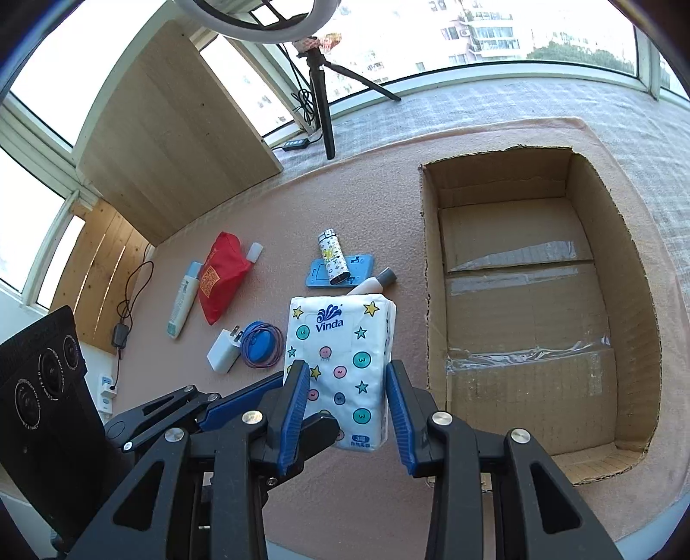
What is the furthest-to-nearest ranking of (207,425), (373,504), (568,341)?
(373,504) → (568,341) → (207,425)

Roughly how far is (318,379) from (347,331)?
0.089ft

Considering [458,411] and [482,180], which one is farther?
[482,180]

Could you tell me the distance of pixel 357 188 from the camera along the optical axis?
338mm

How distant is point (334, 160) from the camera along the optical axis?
39.4 centimetres

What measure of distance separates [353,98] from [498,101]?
11.54 inches

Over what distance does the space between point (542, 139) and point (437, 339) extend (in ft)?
1.037

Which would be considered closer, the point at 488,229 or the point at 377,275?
the point at 488,229

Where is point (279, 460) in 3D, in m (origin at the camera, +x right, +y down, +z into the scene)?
(-0.019, 0.047, 0.066)

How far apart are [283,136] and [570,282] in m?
0.592

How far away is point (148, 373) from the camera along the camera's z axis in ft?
1.417

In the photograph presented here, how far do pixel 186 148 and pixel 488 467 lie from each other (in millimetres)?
623

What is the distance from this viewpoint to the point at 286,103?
406 mm

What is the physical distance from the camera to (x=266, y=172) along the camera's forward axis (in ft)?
1.518

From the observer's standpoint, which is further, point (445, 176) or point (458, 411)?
point (445, 176)

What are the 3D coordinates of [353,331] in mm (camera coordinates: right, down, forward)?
(3, 14, 119)

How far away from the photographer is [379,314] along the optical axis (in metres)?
0.117

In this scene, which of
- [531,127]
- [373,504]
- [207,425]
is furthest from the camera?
[531,127]

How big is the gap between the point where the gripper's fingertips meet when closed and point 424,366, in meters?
0.111

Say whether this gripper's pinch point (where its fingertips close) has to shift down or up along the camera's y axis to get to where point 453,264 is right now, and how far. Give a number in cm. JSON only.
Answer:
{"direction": "up", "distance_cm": 6.9}

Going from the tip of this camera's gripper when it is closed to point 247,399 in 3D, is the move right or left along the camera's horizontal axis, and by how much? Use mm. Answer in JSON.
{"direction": "left", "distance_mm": 53}

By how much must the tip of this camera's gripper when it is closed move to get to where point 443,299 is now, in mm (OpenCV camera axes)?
(80, -37, 84)

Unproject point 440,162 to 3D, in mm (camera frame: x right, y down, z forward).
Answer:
(86, -125, 210)

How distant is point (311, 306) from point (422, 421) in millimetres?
76

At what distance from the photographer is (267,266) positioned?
359mm

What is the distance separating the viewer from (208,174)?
1.528ft

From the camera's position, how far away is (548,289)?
0.182m
